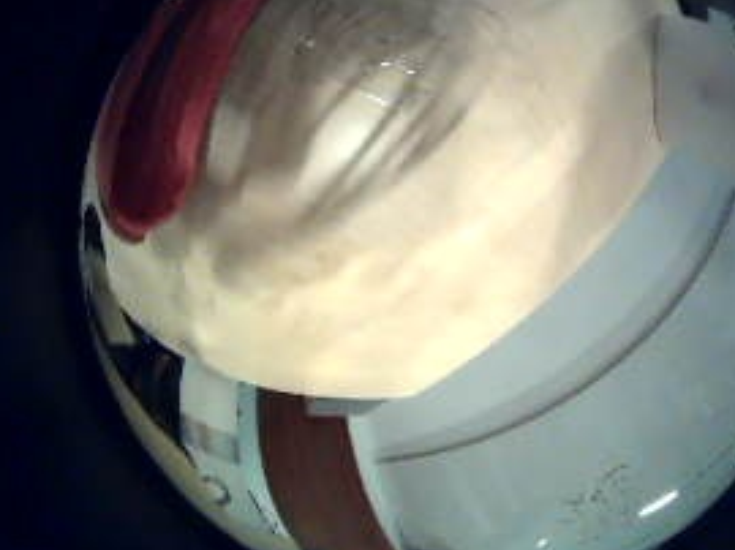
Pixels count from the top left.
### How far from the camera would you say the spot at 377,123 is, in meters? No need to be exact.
0.07 m

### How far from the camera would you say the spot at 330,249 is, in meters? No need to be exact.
0.11 m

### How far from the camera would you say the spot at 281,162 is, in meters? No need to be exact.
0.08 m

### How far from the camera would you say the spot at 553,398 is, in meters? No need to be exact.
0.42 m

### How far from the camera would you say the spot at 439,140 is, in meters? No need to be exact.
0.07 m

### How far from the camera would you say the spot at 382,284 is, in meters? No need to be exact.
0.14 m

